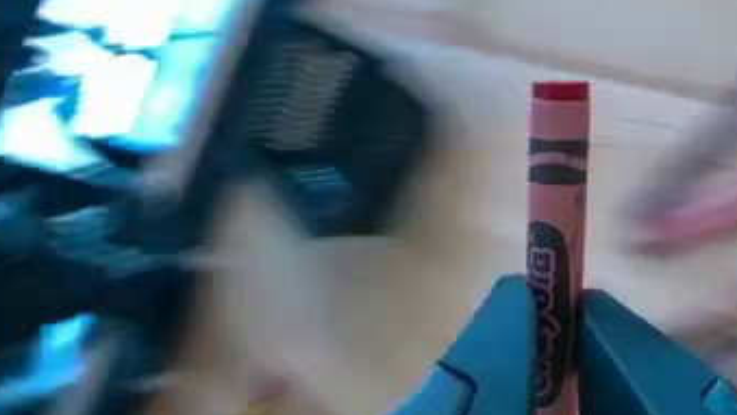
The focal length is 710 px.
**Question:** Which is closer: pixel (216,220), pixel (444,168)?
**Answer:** pixel (444,168)

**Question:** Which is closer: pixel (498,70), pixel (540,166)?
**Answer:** pixel (540,166)

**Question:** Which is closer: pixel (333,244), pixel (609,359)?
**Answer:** pixel (609,359)

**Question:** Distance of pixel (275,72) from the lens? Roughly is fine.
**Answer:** 51 cm

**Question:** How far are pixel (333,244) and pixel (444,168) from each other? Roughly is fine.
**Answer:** 11 cm

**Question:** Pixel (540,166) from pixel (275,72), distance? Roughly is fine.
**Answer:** 43 cm

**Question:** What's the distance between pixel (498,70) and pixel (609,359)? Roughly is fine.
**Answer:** 33 cm

